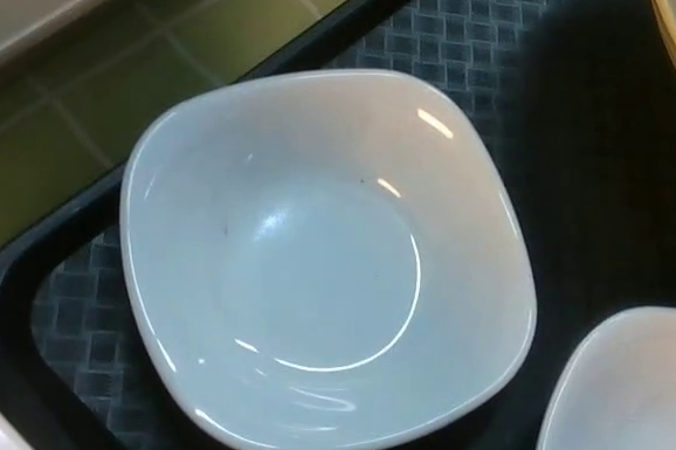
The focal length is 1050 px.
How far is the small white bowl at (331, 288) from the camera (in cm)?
34.2
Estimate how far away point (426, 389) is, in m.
0.338
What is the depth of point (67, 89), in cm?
37.0
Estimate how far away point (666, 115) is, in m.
0.428
